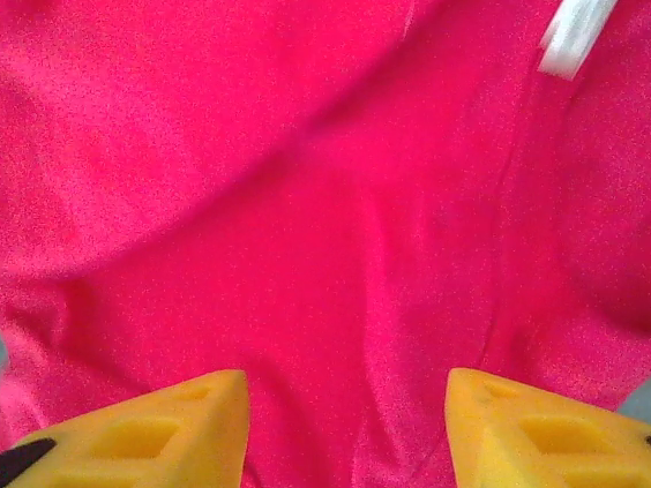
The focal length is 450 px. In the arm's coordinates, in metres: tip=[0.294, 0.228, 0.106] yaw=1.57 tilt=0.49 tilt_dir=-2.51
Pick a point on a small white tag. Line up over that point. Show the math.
Small white tag: at (580, 9)
Where the gripper would land: (407, 304)
Gap right in the picture ~ 0.054 m
Gap up in the picture ~ 0.096 m
Picture right, in the arm's axes = (cos(yaw), sin(yaw)) = (cos(1.57), sin(1.57)) = (0.001, 1.000)
Picture up, in the arm's axes = (-sin(yaw), cos(yaw)) = (-1.000, 0.001)
Move = gap right * picture right + gap up * picture up = 0.054 * (0.001, 1.000) + 0.096 * (-1.000, 0.001) = (-0.096, 0.054) m
New position = tip + move = (0.294, 0.228) + (-0.096, 0.054) = (0.198, 0.282) m
Distance to move = sqrt((-0.096)**2 + 0.054**2) = 0.110 m
Lined up before the move (within 0.02 m)? 0.110 >= 0.02, so no
